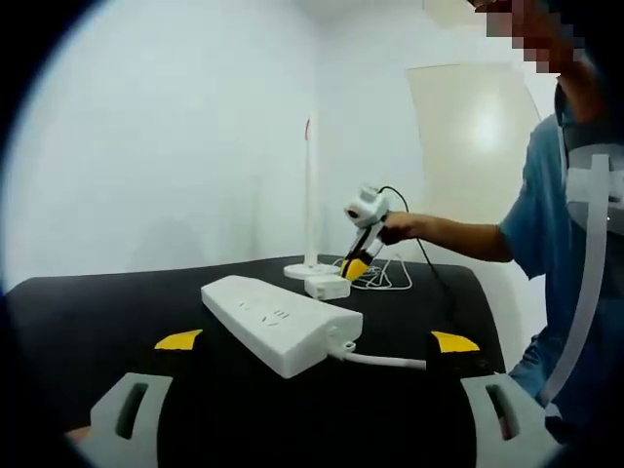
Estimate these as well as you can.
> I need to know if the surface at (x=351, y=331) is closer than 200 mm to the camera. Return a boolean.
true
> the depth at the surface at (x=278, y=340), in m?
It's 0.141 m away.
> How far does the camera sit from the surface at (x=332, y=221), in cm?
About 95.1 cm.
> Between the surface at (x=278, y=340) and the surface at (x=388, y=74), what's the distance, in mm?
Roughly 1100 mm in a straight line.
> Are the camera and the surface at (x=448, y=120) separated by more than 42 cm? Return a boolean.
true
